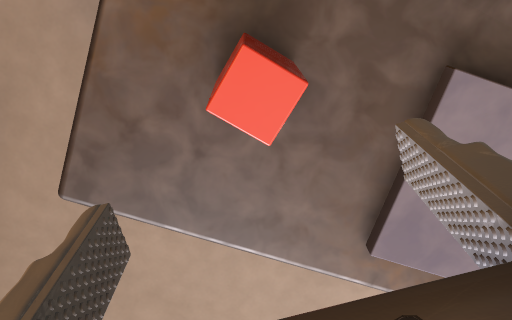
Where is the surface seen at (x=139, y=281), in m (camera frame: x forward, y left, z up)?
(1.058, 0.255, -0.266)

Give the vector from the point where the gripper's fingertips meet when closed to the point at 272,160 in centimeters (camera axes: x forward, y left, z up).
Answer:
(34.6, -1.8, 1.2)

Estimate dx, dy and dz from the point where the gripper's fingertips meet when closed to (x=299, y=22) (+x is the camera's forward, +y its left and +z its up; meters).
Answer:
(0.300, -0.043, 0.150)

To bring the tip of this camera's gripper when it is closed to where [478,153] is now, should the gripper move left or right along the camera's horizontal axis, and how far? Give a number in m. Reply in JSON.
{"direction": "right", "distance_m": 0.061}

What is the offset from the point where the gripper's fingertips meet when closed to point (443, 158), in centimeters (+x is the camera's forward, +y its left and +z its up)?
(-4.8, -5.3, 1.3)

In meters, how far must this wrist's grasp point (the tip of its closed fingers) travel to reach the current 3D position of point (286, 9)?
0.34

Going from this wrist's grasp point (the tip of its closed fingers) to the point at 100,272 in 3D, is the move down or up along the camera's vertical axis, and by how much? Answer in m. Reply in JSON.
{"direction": "down", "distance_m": 0.025}

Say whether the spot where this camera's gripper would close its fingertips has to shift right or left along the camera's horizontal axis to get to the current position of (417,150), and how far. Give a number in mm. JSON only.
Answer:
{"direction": "right", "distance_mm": 51}

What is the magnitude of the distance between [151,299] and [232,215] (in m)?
0.61

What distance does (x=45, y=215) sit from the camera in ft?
3.30

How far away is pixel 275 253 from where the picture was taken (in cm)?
56.8

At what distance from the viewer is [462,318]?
0.06 m

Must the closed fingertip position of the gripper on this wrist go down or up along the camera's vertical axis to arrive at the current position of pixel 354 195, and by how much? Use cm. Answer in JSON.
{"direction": "down", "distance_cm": 2.8}

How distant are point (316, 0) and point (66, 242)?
39.0 centimetres

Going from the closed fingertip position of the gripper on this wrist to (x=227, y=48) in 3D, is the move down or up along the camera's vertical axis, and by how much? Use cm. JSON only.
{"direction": "up", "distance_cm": 12.6}

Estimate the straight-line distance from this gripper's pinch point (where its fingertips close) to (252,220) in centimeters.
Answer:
37.3

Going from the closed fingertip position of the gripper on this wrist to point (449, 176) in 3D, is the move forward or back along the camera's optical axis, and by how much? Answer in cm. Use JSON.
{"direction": "back", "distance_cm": 5.5}

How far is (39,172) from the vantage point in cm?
97.5

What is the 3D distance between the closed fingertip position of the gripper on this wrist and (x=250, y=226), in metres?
0.38

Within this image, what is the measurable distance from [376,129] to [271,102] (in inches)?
7.31
